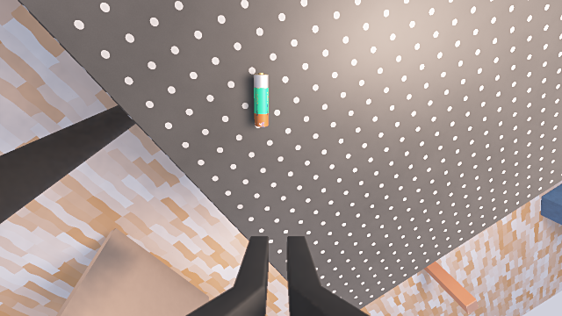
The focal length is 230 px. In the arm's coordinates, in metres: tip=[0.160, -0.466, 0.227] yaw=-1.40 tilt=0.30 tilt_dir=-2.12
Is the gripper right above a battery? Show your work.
Battery: at (261, 99)
Going straight down, the gripper lands at: (244, 138)
Offset right in the image ≈ 0.018 m
Offset up in the image ≈ 0.044 m
Image right, in the arm's axes = (cos(yaw), sin(yaw)) = (cos(-1.40), sin(-1.40)) = (0.170, -0.985)
Image up, in the arm's axes = (-sin(yaw), cos(yaw)) = (0.985, 0.170)
Move = offset right × image right + offset up × image up = 0.018 × (0.170, -0.985) + 0.044 × (0.985, 0.170) = (0.046, -0.010) m
Goal = tip + move = (0.160, -0.466) + (0.046, -0.010) = (0.206, -0.476) m
Distance to move = √(0.046² + (-0.010)²) = 0.047 m
Lined up (within 0.02 m)? 0.047 ≥ 0.02, so no
